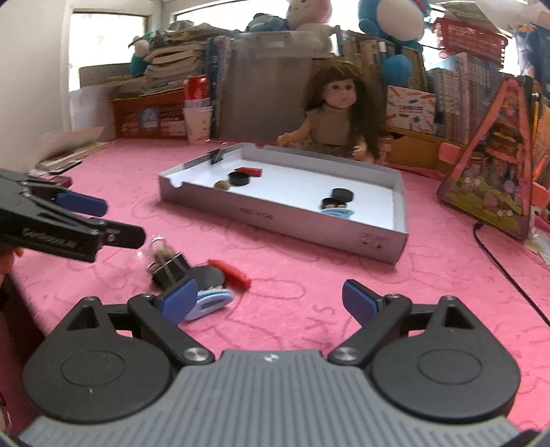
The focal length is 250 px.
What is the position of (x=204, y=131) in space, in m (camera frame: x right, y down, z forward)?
(-0.173, -0.225, 0.617)

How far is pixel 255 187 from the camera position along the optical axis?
37.3 cm

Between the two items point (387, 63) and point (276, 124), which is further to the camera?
point (276, 124)

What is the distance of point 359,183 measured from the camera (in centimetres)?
41.1

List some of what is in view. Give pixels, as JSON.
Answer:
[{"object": "black cable", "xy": [499, 265]}]

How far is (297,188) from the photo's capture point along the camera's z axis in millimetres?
375

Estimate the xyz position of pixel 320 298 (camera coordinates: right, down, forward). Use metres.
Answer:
(0.038, 0.062, 0.190)

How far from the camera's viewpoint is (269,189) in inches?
14.54

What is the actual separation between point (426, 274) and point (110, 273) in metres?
0.297

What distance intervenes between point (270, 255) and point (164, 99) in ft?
2.112

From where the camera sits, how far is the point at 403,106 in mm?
484

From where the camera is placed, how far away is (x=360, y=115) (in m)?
0.465

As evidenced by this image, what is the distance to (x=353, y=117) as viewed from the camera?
0.470 meters

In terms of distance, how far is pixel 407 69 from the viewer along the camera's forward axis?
1.476ft

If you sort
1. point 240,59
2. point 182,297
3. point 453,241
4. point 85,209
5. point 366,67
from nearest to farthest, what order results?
1. point 182,297
2. point 85,209
3. point 453,241
4. point 366,67
5. point 240,59

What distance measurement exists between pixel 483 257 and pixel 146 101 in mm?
890

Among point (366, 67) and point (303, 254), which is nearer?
point (303, 254)

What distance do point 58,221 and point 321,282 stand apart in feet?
0.652
